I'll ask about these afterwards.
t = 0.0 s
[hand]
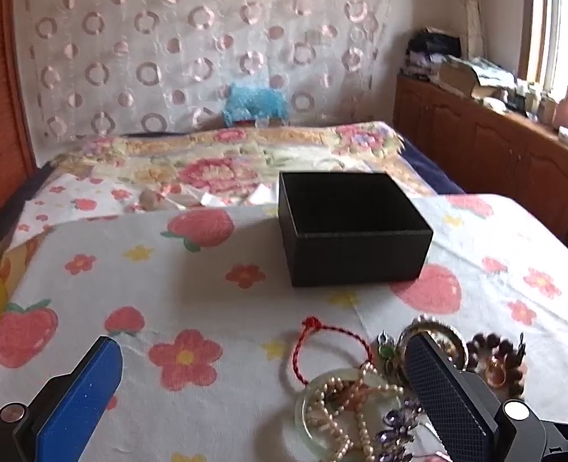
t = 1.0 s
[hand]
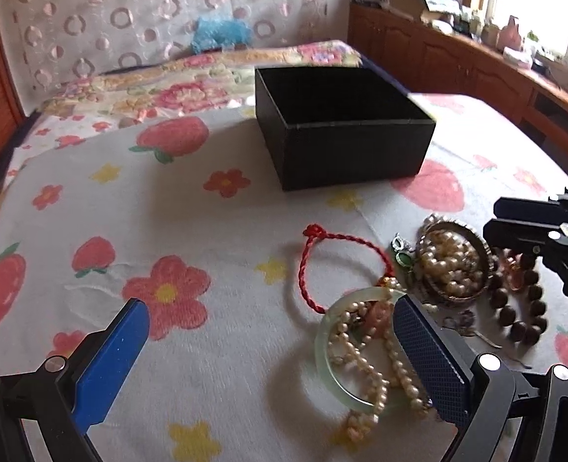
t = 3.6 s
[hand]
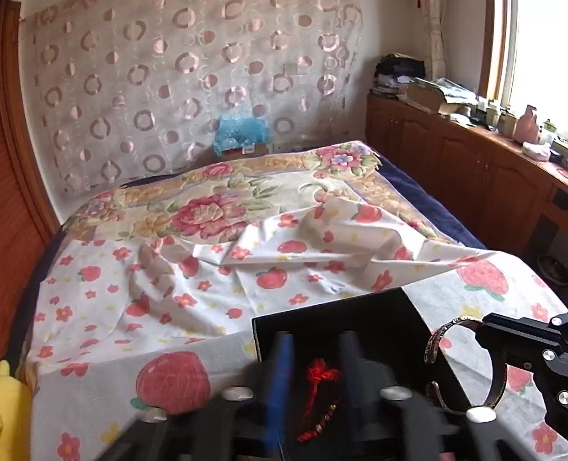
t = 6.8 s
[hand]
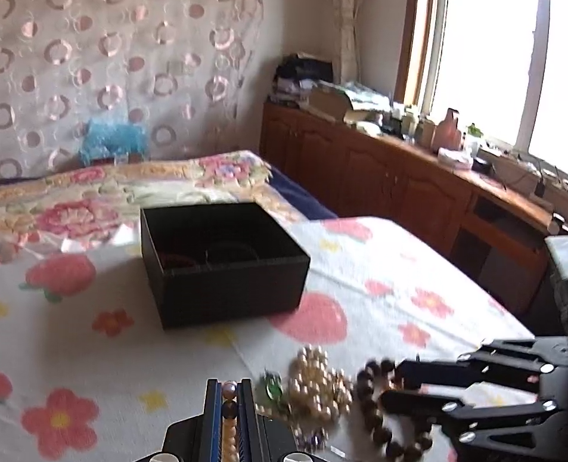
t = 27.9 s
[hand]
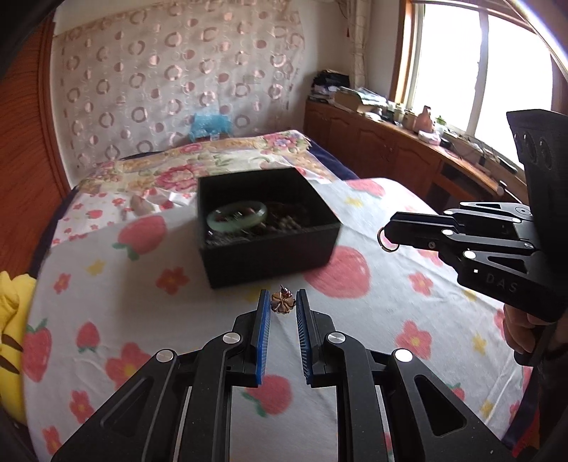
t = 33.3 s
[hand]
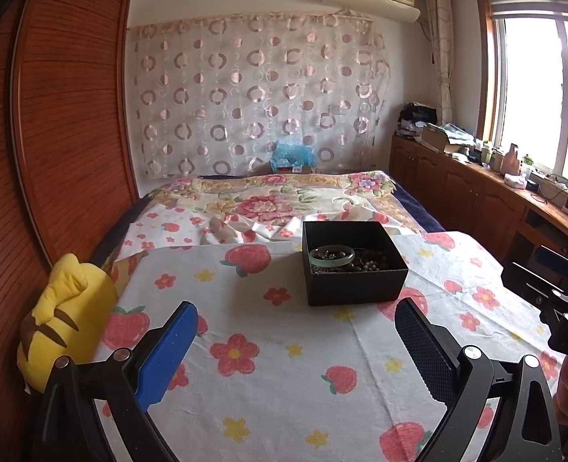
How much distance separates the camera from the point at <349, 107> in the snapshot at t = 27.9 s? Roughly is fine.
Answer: 58 inches
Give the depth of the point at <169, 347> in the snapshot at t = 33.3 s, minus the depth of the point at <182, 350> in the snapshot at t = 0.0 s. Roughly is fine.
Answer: -7 inches
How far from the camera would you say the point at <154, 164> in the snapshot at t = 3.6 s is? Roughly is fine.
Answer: 71 inches
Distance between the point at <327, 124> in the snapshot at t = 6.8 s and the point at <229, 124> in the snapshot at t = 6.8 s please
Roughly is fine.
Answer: 27 inches
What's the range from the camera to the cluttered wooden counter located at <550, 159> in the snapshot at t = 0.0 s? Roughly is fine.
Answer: 44 inches
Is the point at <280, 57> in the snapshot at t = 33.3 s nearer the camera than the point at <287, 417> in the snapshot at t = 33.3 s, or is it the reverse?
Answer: the point at <287, 417> in the snapshot at t = 33.3 s
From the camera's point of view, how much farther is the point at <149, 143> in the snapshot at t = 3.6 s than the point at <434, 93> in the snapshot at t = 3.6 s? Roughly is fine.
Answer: 14 inches
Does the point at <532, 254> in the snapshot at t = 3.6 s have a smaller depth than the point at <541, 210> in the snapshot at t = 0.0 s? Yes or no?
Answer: yes
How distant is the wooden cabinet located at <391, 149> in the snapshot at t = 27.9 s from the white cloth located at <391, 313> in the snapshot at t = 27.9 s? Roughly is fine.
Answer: 56 inches
